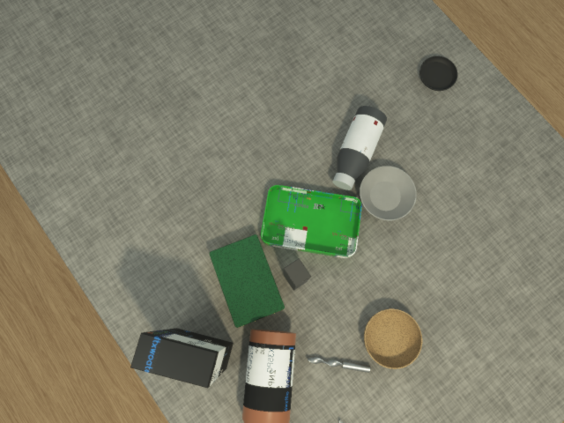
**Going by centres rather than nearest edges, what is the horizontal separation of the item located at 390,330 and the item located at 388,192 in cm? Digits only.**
21

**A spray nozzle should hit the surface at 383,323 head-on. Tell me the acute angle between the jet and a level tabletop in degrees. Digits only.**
89

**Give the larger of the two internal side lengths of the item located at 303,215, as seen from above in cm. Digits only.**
14

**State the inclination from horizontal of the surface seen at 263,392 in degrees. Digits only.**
9

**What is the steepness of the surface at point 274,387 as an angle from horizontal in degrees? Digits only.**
15

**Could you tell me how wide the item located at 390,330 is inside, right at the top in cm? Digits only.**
8

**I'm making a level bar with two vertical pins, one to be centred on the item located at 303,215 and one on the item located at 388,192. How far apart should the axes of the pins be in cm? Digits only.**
12

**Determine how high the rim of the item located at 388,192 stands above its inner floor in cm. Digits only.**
2

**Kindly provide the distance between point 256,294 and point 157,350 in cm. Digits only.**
18

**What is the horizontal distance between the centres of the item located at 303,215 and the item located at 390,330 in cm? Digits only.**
20

